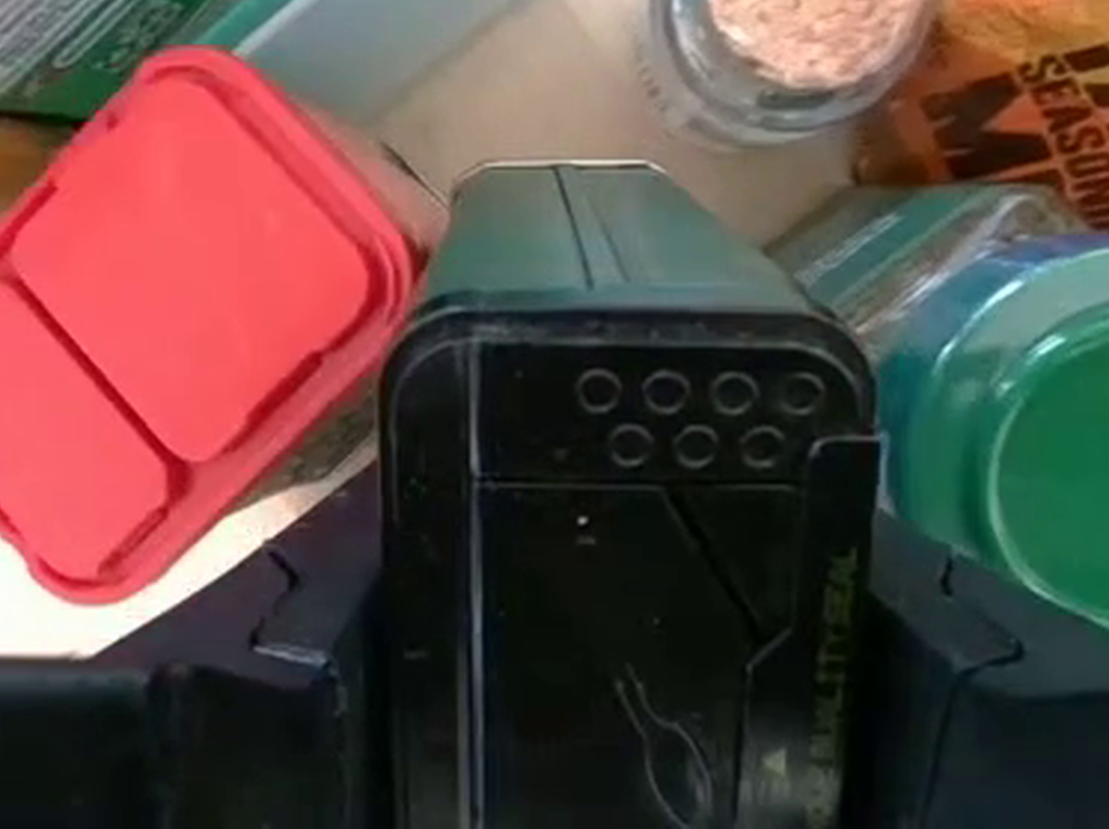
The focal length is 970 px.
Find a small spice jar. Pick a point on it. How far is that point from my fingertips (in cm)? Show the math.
Where the fingertips would meet: at (574, 472), depth ~ 11.0 cm
Small spice jar: at (789, 7), depth ~ 13.8 cm
Ahead = object depth - fingertip depth = 13.8 - 11.0 = 2.8 cm
Right of the fingertips ~ 3.4 cm
Down from the fingertips ~ -6.2 cm
Straight-line distance = sqrt(ahead**2 + right**2 + down**2) = sqrt(2.8**2 + 3.4**2 + (-6.2)**2) = 7.6 cm
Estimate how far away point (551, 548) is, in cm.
6.3
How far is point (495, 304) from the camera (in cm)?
6.3
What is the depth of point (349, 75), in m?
0.167
